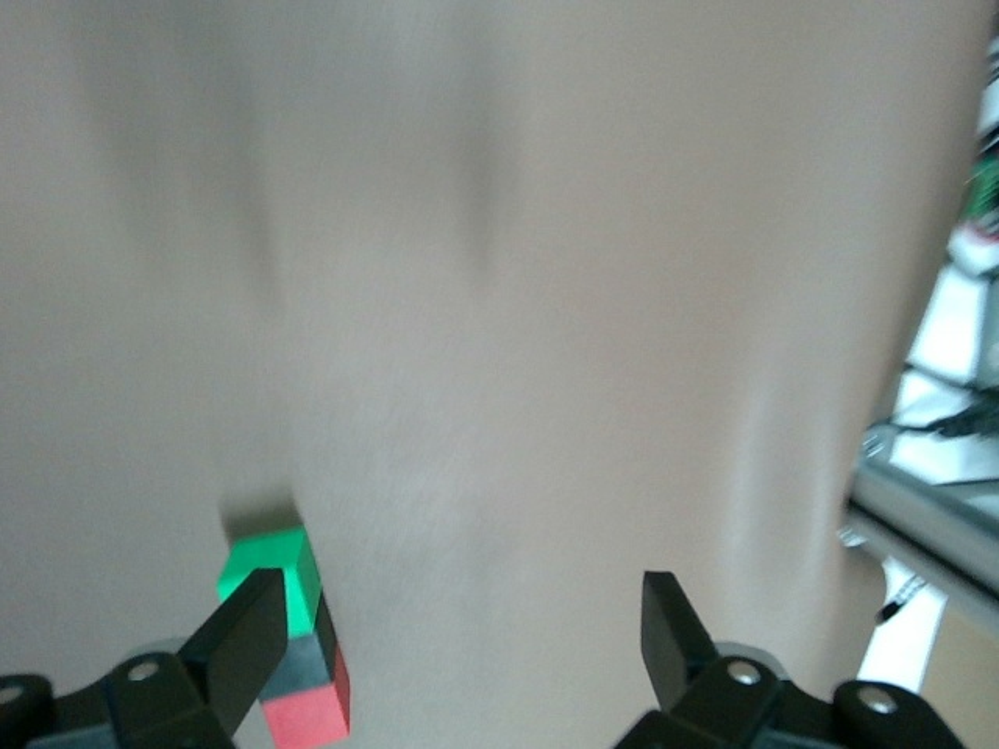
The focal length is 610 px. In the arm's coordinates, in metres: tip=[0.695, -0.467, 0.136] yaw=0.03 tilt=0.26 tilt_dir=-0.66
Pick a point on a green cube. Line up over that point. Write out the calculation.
Green cube: pixel (286, 550)
Spot straight below the gripper: (424, 439)
Offset right in the picture: about -0.068 m
Offset up in the picture: about -0.045 m
Picture right, in the arm's axes = (cos(yaw), sin(yaw)) = (cos(0.03), sin(0.03)) = (1.000, 0.030)
Picture up, in the arm's axes = (-sin(yaw), cos(yaw)) = (-0.030, 1.000)
Move = offset right * picture right + offset up * picture up = -0.068 * (1.000, 0.030) + (-0.045) * (-0.030, 1.000) = (-0.067, -0.047) m
New position = tip + move = (0.695, -0.467) + (-0.067, -0.047) = (0.628, -0.514) m
Distance to move = sqrt((-0.067)^2 + (-0.047)^2) = 0.082 m
Lined up to begin with (within 0.02 m)? 0.082 >= 0.02, so no
